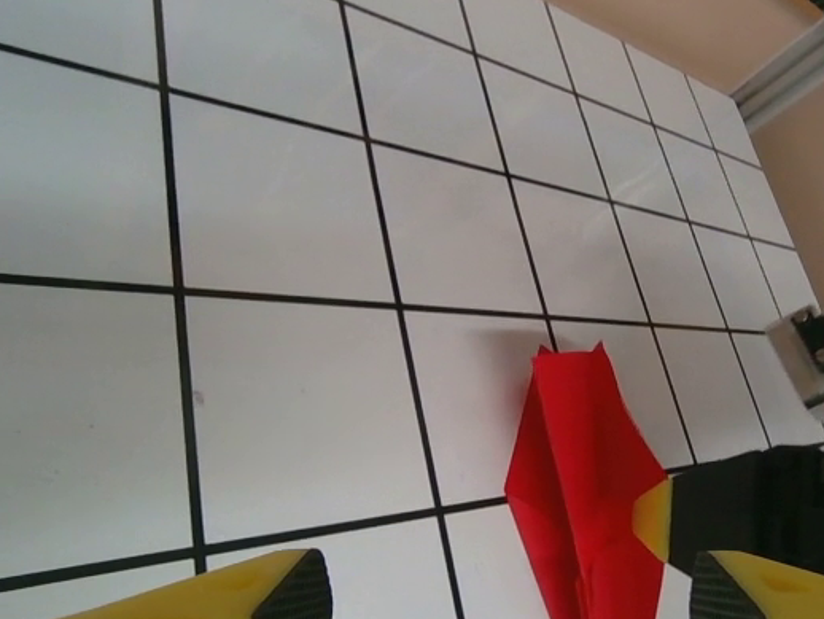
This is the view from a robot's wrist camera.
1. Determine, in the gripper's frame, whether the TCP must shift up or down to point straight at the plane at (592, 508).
down
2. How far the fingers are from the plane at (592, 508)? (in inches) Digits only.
9.0
